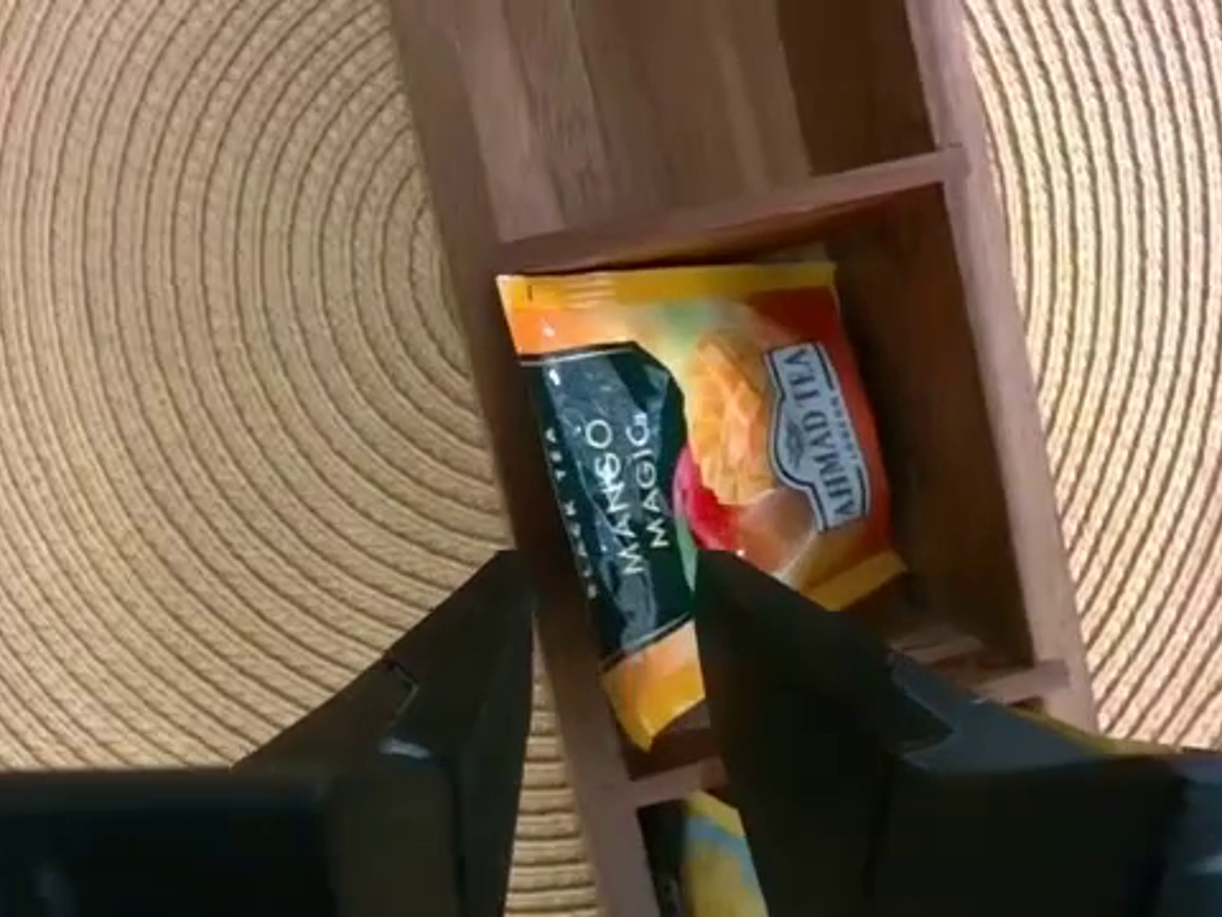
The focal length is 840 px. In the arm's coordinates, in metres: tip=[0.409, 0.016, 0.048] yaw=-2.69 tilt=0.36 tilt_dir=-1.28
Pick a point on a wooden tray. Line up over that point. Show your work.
Wooden tray: at (630, 115)
Going straight down, the gripper lands at: (623, 587)
Gap right in the image ≈ 0.006 m
Gap up in the image ≈ 0.081 m
Image right, in the arm's axes = (cos(yaw), sin(yaw)) = (cos(-2.69), sin(-2.69)) = (-0.900, -0.436)
Image up, in the arm's axes = (-sin(yaw), cos(yaw)) = (0.436, -0.900)
Move = gap right × image right + gap up × image up = 0.006 × (-0.900, -0.436) + 0.081 × (0.436, -0.900) = (0.030, -0.076) m
New position = tip + move = (0.409, 0.016) + (0.030, -0.076) = (0.439, -0.060) m
Length of the move = √(0.030² + (-0.076)²) = 0.082 m
Lined up before the move (within 0.02 m)? 0.082 ≥ 0.02, so no
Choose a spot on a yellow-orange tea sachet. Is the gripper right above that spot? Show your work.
Yellow-orange tea sachet: at (721, 485)
Going straight down, the gripper lands at: (623, 587)
Gap right in the image ≈ 0.017 m
Gap up in the image ≈ 0.014 m
Image right, in the arm's axes = (cos(yaw), sin(yaw)) = (cos(-2.69), sin(-2.69)) = (-0.900, -0.436)
Image up, in the arm's axes = (-sin(yaw), cos(yaw)) = (0.436, -0.900)
Move = gap right × image right + gap up × image up = 0.017 × (-0.900, -0.436) + 0.014 × (0.436, -0.900) = (-0.009, -0.020) m
New position = tip + move = (0.409, 0.016) + (-0.009, -0.020) = (0.400, -0.004) m
Length of the move = √((-0.009)² + (-0.020)²) = 0.022 m
Lined up (within 0.02 m)? 0.022 ≥ 0.02, so no
